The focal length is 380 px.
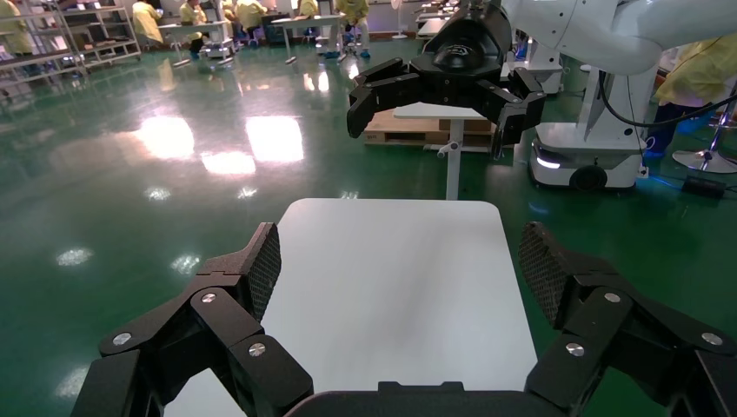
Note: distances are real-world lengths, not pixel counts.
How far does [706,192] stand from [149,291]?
2.717m

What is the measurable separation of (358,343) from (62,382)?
1297mm

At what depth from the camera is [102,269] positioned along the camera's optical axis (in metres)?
1.736

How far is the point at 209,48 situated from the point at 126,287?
4552 millimetres

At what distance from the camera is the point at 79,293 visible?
1.623 m

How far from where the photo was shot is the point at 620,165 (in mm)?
1904

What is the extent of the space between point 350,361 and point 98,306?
149.5cm

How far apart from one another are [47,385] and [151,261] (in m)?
0.619

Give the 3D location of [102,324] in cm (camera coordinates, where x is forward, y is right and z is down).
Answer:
(148.5, -105.6, 44.2)

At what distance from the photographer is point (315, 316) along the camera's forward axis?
0.635 metres

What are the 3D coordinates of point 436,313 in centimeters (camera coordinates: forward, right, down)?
(64.1, 11.4, 17.0)

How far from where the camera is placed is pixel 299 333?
1.993 feet

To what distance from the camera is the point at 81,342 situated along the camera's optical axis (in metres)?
1.415

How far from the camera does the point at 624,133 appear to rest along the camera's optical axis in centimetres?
174.9

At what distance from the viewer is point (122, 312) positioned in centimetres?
153.3

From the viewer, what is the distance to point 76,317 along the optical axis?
151.2cm

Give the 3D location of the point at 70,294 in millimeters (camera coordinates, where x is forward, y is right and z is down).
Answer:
(1616, -1289, 350)
